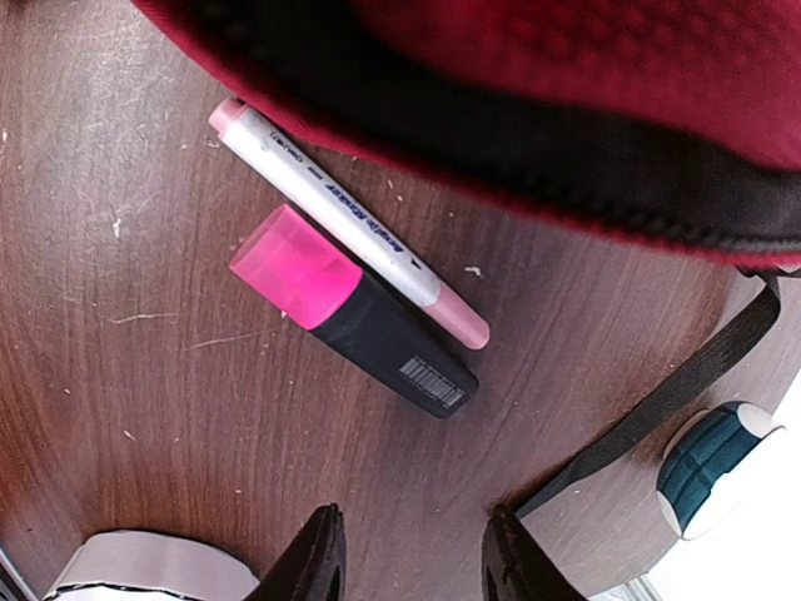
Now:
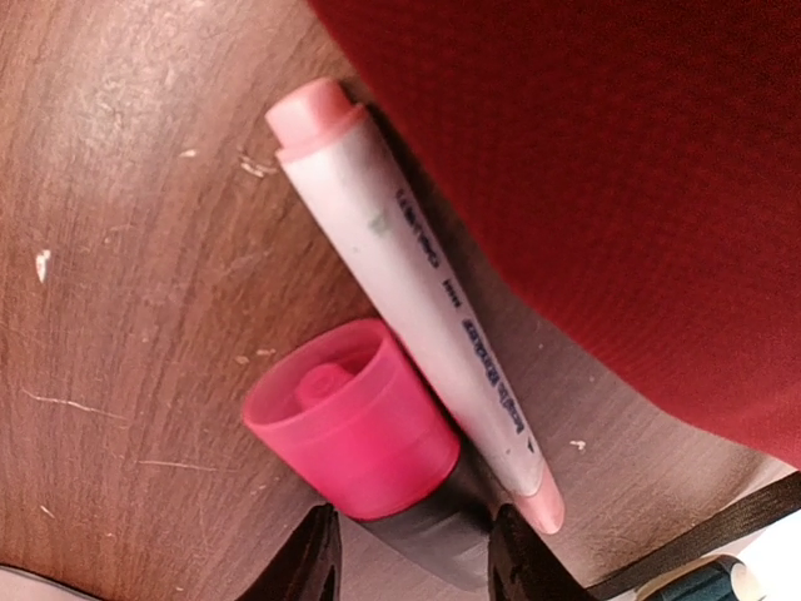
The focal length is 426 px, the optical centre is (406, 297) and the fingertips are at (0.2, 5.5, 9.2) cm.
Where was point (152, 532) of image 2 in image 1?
[205, 422]
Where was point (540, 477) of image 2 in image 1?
[437, 289]
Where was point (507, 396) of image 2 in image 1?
[377, 227]
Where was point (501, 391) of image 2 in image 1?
[370, 224]
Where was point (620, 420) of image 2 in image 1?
[498, 245]
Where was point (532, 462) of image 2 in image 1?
[422, 275]
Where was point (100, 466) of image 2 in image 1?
[163, 365]
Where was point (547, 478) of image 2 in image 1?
[449, 294]
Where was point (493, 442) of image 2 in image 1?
[379, 258]
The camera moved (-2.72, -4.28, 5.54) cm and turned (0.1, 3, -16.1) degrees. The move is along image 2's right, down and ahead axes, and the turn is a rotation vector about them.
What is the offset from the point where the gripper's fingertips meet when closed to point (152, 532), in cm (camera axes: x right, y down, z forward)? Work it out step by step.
Same point in image 1: (205, 422)
Lens distortion: too large to triangulate
Depth ≈ 9.4 cm
Right of the camera ≈ -7.3 cm
Down from the camera ≈ 6.8 cm
Offset = (right, down, depth) - fingertips = (-7.3, 6.8, 9.4) - (0.2, 5.5, 9.2) = (-7.5, 1.3, 0.2) cm
If I closed now, would that point be between the fingertips? no
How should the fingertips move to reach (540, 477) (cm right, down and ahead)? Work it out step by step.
Same point in image 1: (437, 289)
Lens distortion: too large to triangulate
Depth ≈ 8.9 cm
Right of the camera ≈ 3.1 cm
Down from the camera ≈ 4.2 cm
Offset = (right, down, depth) - fingertips = (3.1, 4.2, 8.9) - (0.2, 5.5, 9.2) = (2.9, -1.3, -0.3) cm
If I closed now, would that point be between the fingertips? maybe
